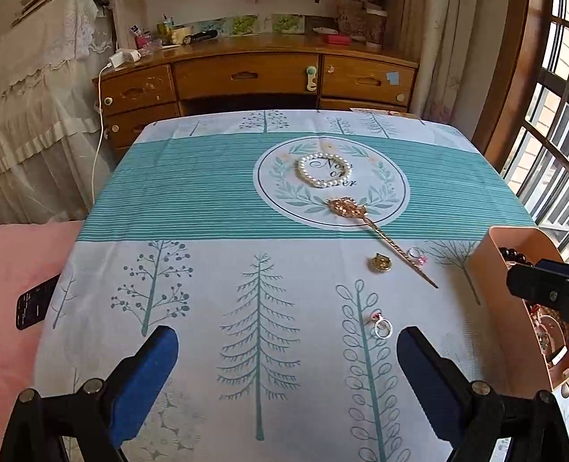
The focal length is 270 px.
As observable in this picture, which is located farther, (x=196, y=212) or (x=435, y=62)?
(x=435, y=62)

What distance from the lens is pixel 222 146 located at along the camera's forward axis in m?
0.40

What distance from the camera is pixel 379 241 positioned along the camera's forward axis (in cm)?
27.0

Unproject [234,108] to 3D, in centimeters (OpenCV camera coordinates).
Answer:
(-18.0, -44.8, 91.2)

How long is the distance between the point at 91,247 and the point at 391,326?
1.078 ft

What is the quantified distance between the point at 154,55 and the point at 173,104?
259 mm

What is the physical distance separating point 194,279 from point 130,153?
1.001ft

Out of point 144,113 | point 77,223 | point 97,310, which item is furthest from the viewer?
point 144,113

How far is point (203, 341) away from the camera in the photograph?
198mm

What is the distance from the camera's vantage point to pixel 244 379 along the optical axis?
17.8 centimetres

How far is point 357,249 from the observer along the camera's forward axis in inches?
10.31

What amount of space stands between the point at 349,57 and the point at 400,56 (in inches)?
8.36

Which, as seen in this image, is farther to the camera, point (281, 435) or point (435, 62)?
point (435, 62)

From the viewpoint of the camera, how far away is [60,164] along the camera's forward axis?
86.2 cm

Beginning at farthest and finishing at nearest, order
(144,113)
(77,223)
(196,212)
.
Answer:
(144,113), (77,223), (196,212)

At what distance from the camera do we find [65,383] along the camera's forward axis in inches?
6.18

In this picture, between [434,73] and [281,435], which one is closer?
[281,435]

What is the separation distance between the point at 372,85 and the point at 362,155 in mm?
619

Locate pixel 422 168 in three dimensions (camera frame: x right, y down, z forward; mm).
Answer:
(207, -98, 370)

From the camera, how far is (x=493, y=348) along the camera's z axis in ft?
0.60

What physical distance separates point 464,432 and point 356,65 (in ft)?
3.16

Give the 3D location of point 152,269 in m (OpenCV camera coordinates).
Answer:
(-0.130, 0.036, 0.245)

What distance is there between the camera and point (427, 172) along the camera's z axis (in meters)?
0.36
